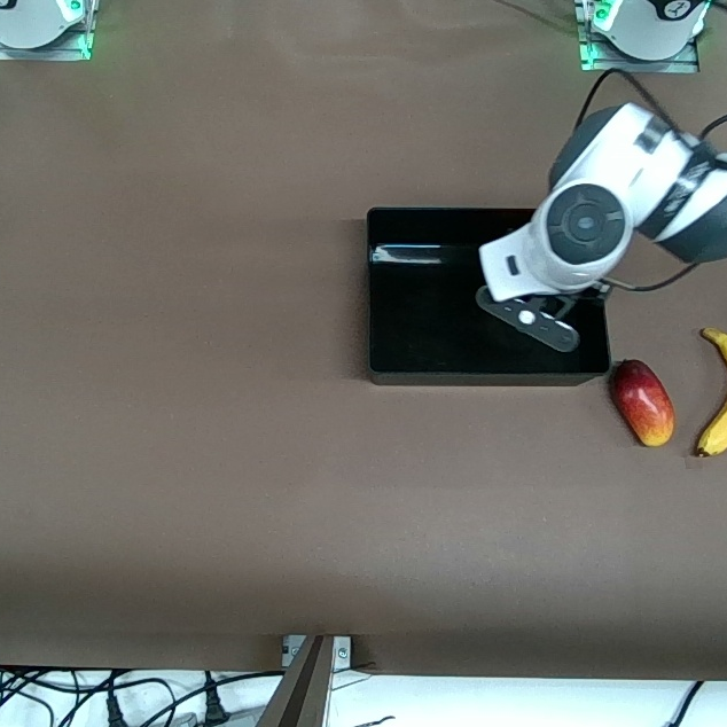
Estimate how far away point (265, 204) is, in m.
1.173
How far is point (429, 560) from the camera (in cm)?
100.3
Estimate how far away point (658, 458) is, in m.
1.046
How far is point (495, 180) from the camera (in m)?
1.185
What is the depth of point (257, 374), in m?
1.083
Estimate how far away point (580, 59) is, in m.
1.258
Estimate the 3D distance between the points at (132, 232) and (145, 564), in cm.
49.0
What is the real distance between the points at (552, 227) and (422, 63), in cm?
69.7
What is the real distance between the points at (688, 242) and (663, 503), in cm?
49.6
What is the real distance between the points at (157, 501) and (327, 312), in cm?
36.0
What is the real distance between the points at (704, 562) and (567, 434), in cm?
24.1
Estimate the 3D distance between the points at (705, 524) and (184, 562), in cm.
70.8
